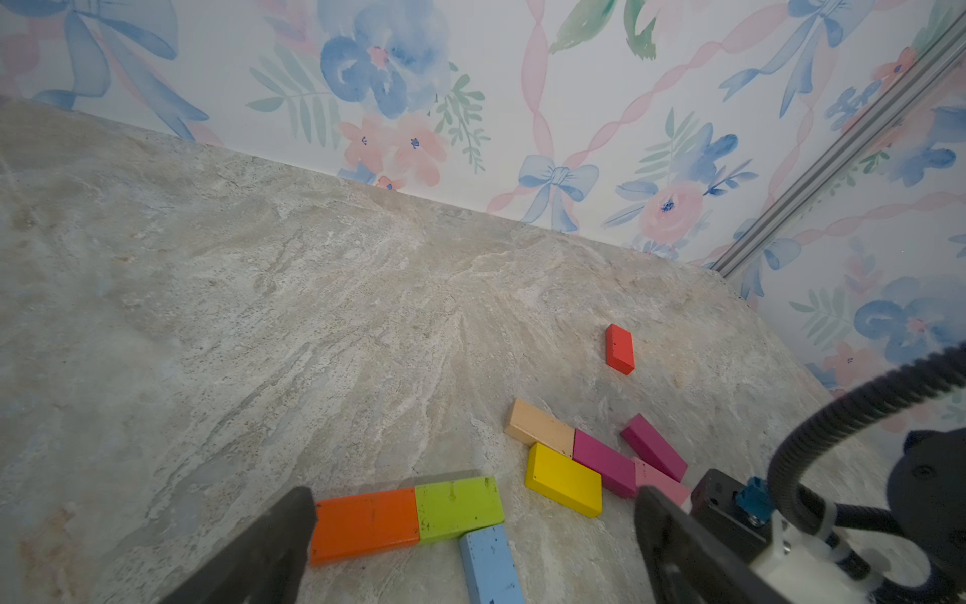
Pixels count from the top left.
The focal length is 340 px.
Tell me the distance between the camera and the orange block near (365,526). I need it in cm. -> 19.7 cm
How far is the green block near (458,507) away from the blue block near (491,567) (cm)? -> 3.7 cm
What's the real length of the green block near (458,507), longest dimension (cm)? -> 5.7 cm
